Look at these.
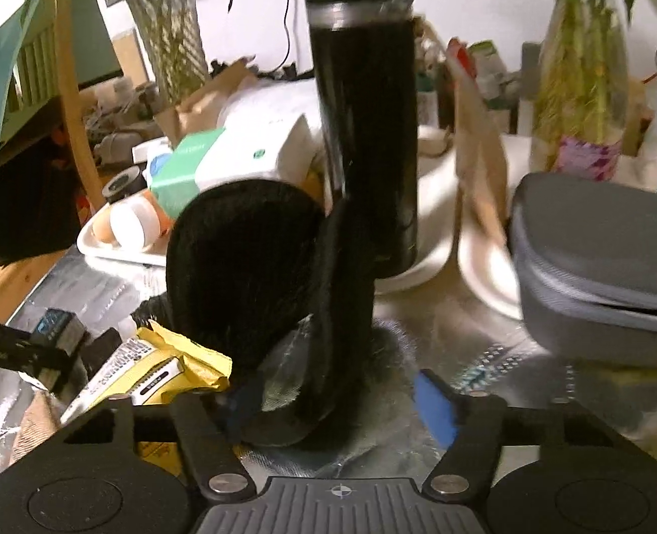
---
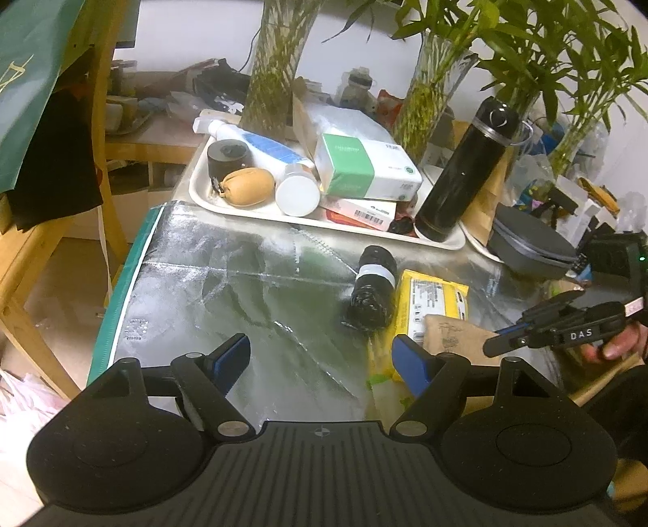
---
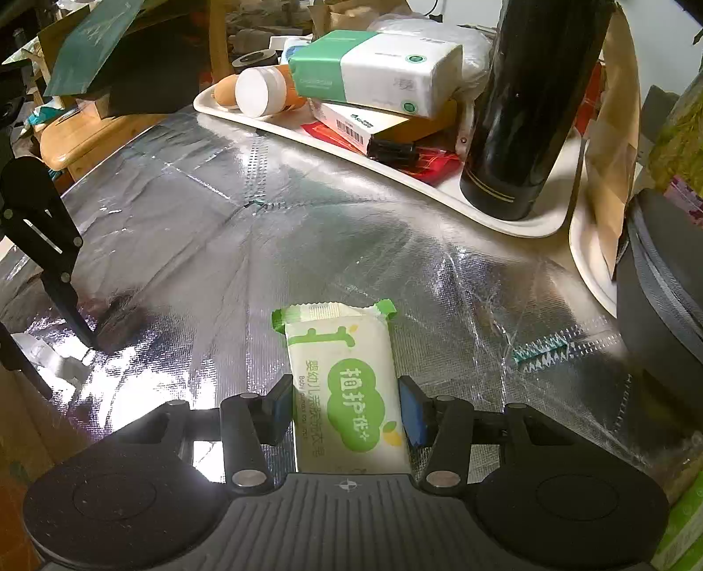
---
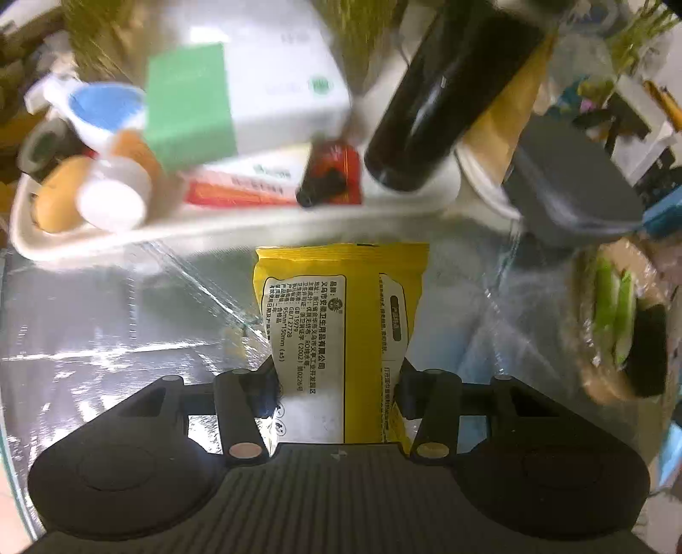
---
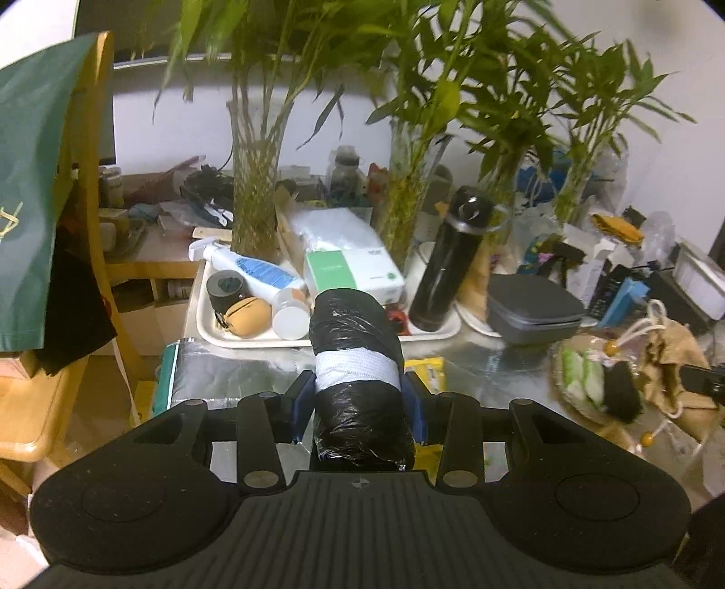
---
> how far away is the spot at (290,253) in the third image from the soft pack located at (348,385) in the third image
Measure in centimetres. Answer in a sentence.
The actual distance between the soft pack located at (348,385) in the third image and the spot at (290,253) in the third image is close to 11.3 cm.
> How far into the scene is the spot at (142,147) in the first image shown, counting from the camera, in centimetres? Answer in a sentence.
The range from the camera to the spot at (142,147) in the first image shown is 51.2 cm.
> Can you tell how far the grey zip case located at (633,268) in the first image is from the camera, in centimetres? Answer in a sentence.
Looking through the camera, the grey zip case located at (633,268) in the first image is about 15.6 cm away.
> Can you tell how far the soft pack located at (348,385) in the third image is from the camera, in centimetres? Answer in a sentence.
The distance from the camera to the soft pack located at (348,385) in the third image is 13.2 cm.
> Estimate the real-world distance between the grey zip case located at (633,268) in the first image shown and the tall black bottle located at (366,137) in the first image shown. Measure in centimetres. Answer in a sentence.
The distance of the grey zip case located at (633,268) in the first image shown from the tall black bottle located at (366,137) in the first image shown is about 17.7 cm.
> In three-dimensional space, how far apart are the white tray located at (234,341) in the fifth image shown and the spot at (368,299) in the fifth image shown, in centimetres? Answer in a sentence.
Going straight from the white tray located at (234,341) in the fifth image shown to the spot at (368,299) in the fifth image shown covers 32.4 cm.
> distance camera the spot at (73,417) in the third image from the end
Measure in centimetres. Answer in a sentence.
The depth of the spot at (73,417) in the third image from the end is 14.8 cm.
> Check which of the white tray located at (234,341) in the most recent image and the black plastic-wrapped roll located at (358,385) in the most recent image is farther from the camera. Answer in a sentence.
Of the white tray located at (234,341) in the most recent image and the black plastic-wrapped roll located at (358,385) in the most recent image, the more remote from the camera is the white tray.
